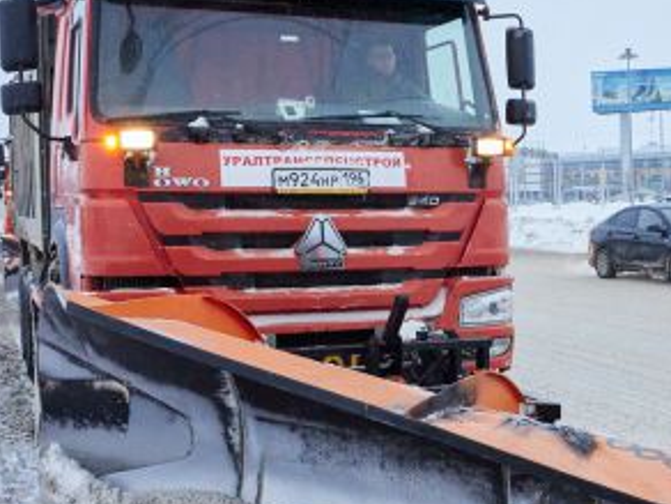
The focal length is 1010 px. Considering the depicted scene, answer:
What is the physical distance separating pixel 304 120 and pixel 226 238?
722 mm

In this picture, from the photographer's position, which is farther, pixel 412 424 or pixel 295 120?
pixel 295 120

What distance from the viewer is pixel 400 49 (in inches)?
216

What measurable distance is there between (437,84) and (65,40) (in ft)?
6.90

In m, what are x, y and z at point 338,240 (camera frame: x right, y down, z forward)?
(0.02, -0.06, 4.92)

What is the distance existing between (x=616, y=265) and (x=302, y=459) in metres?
16.7

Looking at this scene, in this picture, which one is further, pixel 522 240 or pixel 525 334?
pixel 522 240

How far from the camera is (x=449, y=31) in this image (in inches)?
221

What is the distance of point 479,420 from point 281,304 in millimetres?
2117

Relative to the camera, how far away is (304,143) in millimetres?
4907

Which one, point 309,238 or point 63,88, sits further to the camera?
point 63,88

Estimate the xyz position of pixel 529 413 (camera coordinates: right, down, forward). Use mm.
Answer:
(743, 616, 3827)

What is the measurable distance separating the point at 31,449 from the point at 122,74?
216 centimetres

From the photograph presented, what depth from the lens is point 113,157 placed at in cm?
477

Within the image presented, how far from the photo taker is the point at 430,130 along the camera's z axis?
524 centimetres

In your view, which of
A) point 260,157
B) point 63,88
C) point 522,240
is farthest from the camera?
point 522,240

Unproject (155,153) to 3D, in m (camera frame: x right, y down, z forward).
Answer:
(-0.81, -0.45, 4.75)

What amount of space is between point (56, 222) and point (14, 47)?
105 centimetres

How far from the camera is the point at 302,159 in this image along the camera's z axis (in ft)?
16.0

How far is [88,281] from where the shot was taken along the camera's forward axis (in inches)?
191

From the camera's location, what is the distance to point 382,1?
5.48m

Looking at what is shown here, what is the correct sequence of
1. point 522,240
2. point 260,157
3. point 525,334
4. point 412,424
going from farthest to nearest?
1. point 522,240
2. point 525,334
3. point 260,157
4. point 412,424

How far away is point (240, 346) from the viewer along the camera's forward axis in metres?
3.41
